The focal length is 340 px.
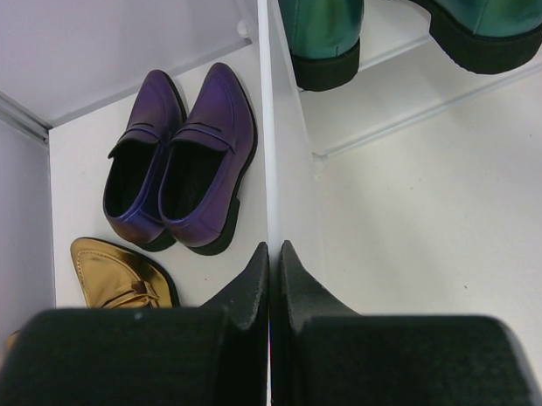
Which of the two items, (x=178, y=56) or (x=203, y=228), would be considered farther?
(x=178, y=56)

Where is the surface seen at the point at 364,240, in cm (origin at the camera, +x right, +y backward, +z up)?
(12.0, -44.1, -4.9)

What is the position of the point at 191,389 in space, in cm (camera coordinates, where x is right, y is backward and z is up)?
(-0.7, -3.1, -1.7)

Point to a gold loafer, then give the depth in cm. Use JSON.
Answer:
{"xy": [117, 274], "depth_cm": 44.8}

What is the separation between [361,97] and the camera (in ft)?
1.676

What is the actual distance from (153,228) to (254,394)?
410 mm

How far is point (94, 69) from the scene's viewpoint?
0.594 meters

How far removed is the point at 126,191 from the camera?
18.06 inches

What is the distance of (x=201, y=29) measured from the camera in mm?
587

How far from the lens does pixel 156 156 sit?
0.460 meters

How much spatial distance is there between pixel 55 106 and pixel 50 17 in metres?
0.178

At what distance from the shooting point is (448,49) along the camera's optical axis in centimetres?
32.1

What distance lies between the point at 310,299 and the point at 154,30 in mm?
605

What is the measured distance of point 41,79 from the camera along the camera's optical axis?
0.583m

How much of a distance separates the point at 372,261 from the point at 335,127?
0.659 ft

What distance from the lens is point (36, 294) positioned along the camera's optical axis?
0.524m

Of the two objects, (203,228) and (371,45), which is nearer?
(371,45)

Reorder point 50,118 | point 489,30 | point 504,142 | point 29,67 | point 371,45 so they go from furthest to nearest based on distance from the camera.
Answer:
point 50,118, point 29,67, point 504,142, point 371,45, point 489,30
